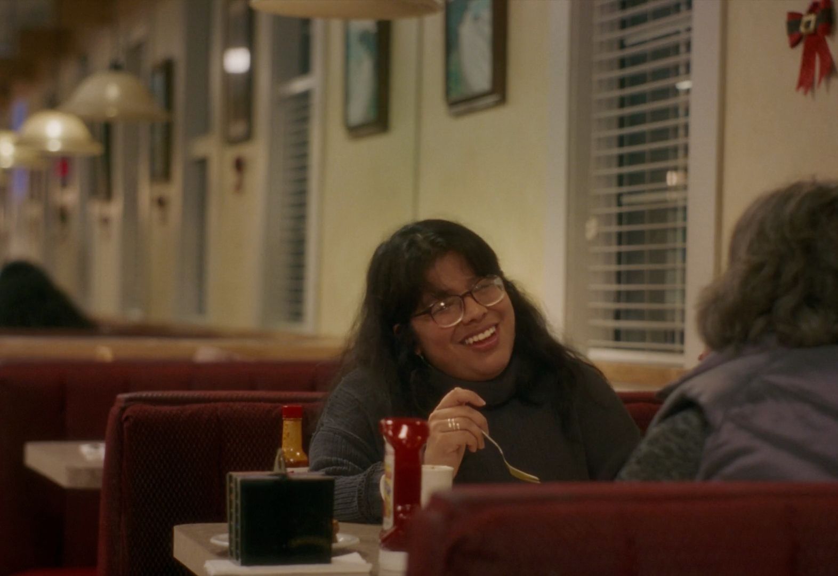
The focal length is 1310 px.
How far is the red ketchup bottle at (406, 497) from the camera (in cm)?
158.7
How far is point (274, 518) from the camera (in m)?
1.584
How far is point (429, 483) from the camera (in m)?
1.583
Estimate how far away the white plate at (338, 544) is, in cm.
175.1
